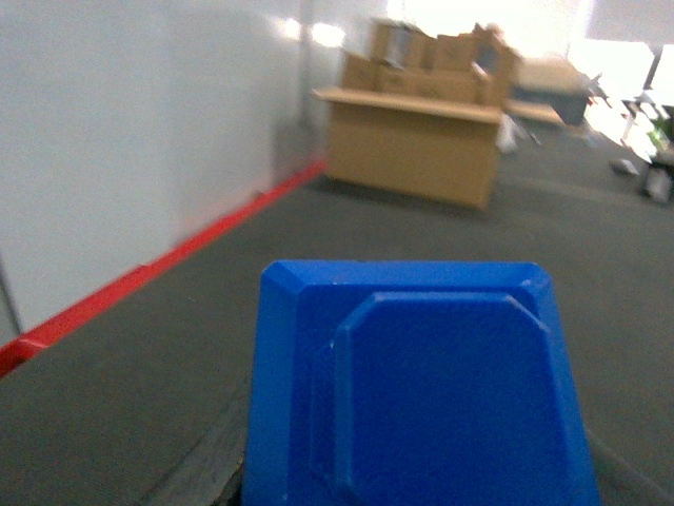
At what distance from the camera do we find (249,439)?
64 millimetres

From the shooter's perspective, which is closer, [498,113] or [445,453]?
[445,453]

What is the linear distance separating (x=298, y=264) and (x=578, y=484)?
5.3cm

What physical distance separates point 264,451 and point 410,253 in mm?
802

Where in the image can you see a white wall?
(126,137)

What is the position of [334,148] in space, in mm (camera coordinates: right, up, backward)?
(-34, 329, -1208)

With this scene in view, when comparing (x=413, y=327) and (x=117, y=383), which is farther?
(x=117, y=383)

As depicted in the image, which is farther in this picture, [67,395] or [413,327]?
[67,395]

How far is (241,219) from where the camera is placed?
0.946 metres

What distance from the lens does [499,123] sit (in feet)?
3.361

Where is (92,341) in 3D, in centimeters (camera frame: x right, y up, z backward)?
(-32.7, -9.9, -54.7)

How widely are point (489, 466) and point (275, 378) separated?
35mm

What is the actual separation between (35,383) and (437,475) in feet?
1.838

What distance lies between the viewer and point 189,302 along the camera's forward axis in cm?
64.4

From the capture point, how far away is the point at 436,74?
116.8 centimetres

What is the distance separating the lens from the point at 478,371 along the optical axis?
0.214 feet

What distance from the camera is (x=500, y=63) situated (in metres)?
0.978

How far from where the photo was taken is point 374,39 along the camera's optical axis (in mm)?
1182
